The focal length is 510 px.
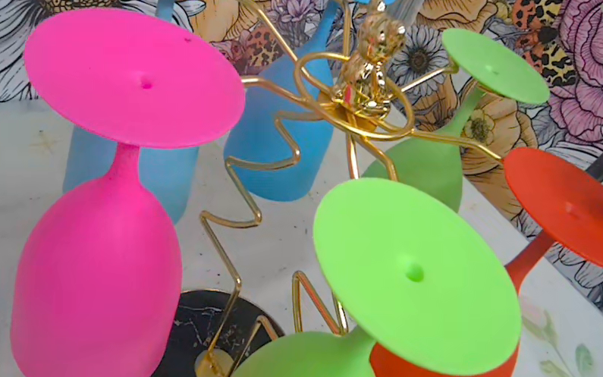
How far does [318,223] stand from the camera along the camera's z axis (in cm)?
16.3

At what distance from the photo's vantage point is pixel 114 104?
16.9 cm

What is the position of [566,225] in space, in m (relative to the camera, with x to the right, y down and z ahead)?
(0.124, 0.016, 0.237)

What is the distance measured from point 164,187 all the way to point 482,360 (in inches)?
9.08

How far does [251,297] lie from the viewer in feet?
1.708

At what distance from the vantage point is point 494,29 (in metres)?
0.840

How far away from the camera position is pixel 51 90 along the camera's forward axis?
0.530 feet

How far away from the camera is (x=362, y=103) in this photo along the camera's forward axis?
0.256 meters

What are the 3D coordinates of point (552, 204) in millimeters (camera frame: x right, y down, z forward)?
(119, 7, 241)

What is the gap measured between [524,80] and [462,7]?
605mm

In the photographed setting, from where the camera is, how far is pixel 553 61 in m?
0.782

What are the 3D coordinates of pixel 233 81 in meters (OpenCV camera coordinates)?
(-0.026, -0.039, 0.201)

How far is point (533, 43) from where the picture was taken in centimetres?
79.9

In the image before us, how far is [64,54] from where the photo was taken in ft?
0.576

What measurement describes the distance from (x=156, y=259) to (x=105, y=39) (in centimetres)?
9.3

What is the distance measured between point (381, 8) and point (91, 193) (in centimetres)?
15.1
